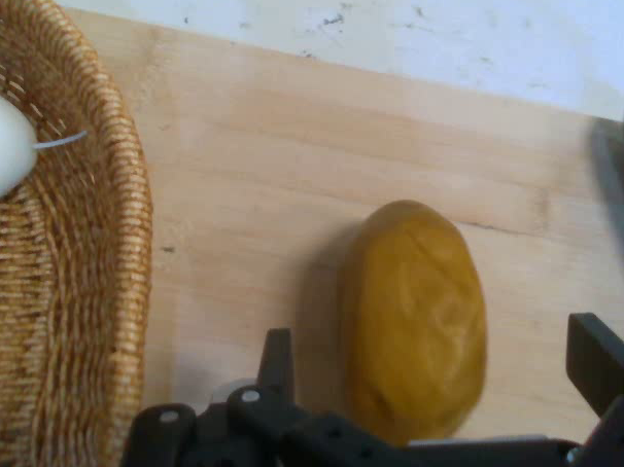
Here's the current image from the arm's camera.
Question: Depth to the spot at pixel (615, 293), please. Use inches. No need to be exact. Spell it out.
Answer: eleven inches

Question: How far off is the spot at pixel (615, 293) from the spot at pixel (56, 329) in inches? No need to be exact. Spell it out.
Answer: nine inches

Question: Estimate how far from the lens the spot at pixel (279, 41) is. Use inches. No need to be exact. Spell it out.
Answer: twelve inches

Question: what's the real distance the spot at pixel (394, 99) to the spot at pixel (560, 45)
Use inches. No need to be exact. Spell it out.
Answer: four inches

